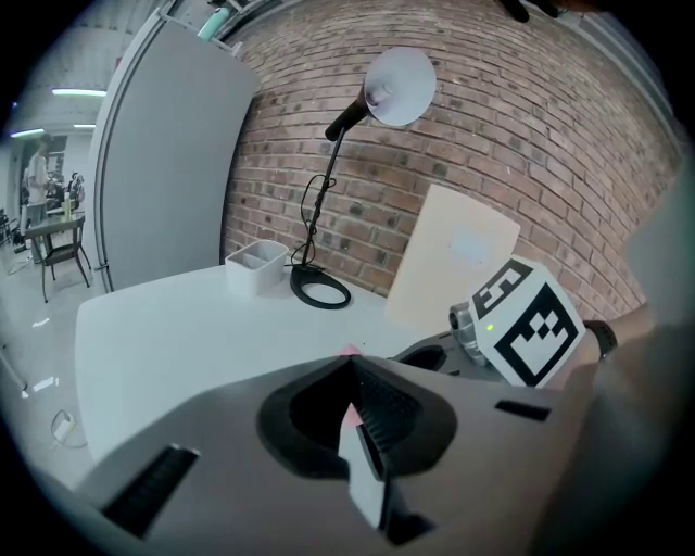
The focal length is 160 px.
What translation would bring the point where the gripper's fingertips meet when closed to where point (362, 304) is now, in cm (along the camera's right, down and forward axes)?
(2.5, 1.7, 30.5)

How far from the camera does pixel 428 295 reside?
35.6 cm

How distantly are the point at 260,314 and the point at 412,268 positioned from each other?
32.2cm

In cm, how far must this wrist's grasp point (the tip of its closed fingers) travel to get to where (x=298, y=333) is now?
17.4

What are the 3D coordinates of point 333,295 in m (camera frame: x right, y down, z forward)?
(-0.039, 0.047, 0.411)

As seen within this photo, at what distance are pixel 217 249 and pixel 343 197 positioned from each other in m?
0.62

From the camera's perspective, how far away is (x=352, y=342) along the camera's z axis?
0.897ft

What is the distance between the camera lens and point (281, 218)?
0.57 metres

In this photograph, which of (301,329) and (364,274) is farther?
(364,274)

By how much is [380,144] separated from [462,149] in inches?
9.12

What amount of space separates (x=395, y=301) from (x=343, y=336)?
163mm

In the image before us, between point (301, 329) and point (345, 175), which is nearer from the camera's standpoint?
point (301, 329)

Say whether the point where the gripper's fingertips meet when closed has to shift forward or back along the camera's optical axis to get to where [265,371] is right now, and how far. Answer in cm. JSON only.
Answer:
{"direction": "forward", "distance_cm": 6.3}

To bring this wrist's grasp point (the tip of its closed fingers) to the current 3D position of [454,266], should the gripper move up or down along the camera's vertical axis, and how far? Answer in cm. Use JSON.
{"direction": "up", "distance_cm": 7.7}

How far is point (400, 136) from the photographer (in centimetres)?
37.4

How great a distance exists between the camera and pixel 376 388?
76mm

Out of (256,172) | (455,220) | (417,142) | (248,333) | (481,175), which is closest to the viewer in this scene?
(248,333)

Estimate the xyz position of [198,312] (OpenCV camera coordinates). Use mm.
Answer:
(-248, 57, 209)

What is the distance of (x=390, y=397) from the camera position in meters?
0.07

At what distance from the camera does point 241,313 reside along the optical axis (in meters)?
0.25

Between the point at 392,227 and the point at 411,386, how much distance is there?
440mm

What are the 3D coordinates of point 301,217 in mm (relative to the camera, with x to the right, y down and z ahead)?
(-168, -209, 542)

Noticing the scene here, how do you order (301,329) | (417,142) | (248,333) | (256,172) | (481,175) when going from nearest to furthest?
(248,333) < (301,329) < (481,175) < (417,142) < (256,172)

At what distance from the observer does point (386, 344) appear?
11.45 inches

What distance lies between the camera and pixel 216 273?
0.33 meters

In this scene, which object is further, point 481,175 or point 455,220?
point 481,175

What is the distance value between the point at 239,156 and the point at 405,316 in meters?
0.95
